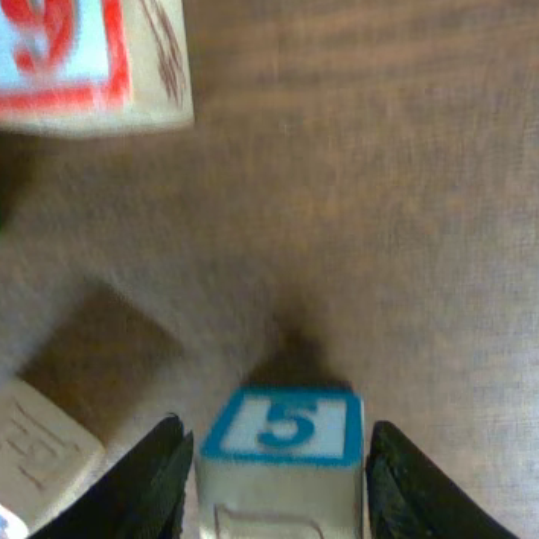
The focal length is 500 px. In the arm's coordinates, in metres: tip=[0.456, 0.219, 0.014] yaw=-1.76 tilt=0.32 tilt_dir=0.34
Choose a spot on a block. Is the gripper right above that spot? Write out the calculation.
Block: at (280, 463)
Going straight down, the gripper lands at: (273, 444)
Error right in the picture ≈ 0.003 m
Error up in the picture ≈ 0.004 m
Picture right, in the arm's axes = (cos(yaw), sin(yaw)) = (cos(-1.76), sin(-1.76)) = (-0.188, -0.982)
Picture up, in the arm's axes = (-sin(yaw), cos(yaw)) = (0.982, -0.188)
Move = error right * picture right + error up * picture up = 0.003 * (-0.188, -0.982) + 0.004 * (0.982, -0.188) = (0.003, -0.004) m
New position = tip + move = (0.456, 0.219) + (0.003, -0.004) = (0.459, 0.215) m
Distance to move = sqrt(0.003^2 + (-0.004)^2) = 0.005 m
Lined up (within 0.02 m)? 0.005 < 0.02, so yes
